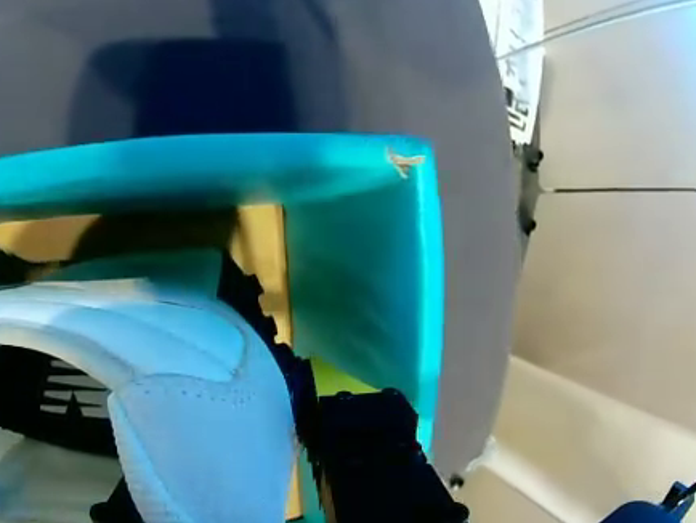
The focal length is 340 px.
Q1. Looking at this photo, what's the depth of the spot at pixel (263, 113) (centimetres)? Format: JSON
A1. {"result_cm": 19.7}

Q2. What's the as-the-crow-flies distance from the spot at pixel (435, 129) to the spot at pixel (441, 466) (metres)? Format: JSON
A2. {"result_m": 0.344}

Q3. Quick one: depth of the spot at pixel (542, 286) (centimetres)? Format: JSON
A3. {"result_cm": 128.4}

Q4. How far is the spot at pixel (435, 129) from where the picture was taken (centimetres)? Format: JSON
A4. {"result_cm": 25.6}

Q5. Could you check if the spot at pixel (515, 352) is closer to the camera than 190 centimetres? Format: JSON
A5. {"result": true}

